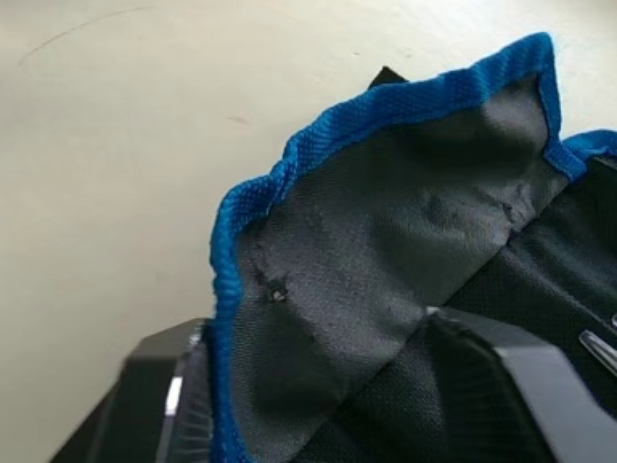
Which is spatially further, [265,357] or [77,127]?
[77,127]

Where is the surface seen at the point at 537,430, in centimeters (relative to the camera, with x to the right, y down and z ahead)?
(2.3, 2.0, 6.3)

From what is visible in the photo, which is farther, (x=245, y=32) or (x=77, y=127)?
(x=245, y=32)

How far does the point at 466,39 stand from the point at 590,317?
0.429 ft

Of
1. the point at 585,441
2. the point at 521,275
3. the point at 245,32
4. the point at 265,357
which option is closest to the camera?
the point at 585,441

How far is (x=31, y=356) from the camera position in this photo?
113 millimetres

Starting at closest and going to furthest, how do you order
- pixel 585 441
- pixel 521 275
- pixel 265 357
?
pixel 585 441 → pixel 265 357 → pixel 521 275

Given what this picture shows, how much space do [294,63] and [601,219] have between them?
101mm

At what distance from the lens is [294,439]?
106mm

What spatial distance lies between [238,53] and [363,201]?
88 mm

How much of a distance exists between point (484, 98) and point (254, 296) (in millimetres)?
82

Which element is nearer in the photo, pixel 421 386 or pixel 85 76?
pixel 421 386

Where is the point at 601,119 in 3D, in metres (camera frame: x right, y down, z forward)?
(0.092, -0.035, 0.207)

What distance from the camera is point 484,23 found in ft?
0.83

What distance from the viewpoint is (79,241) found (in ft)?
0.44

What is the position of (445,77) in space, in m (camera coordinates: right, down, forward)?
(0.031, -0.035, 0.151)

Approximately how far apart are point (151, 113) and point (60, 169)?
33mm

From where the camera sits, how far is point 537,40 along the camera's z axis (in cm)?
17.3

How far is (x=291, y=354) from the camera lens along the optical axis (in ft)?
0.37

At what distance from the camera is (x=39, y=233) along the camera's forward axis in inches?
5.34

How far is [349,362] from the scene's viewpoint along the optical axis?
116 mm

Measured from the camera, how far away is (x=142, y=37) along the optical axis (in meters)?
0.20
